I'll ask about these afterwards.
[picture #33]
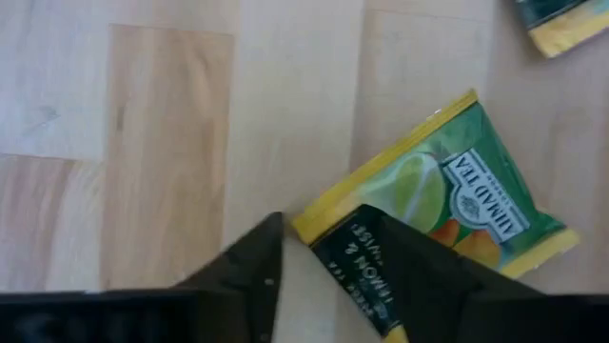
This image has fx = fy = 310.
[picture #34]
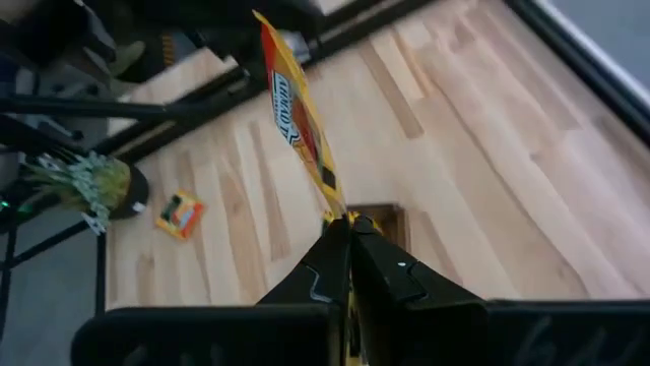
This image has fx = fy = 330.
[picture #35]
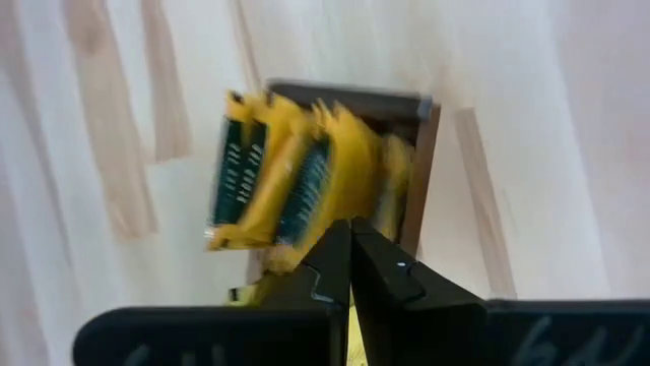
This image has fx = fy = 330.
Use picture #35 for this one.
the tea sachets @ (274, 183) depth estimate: 0.128 m
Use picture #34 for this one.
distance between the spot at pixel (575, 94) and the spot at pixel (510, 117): 0.074 m
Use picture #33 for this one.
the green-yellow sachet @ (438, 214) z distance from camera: 0.106 m
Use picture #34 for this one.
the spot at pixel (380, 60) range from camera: 0.504 m
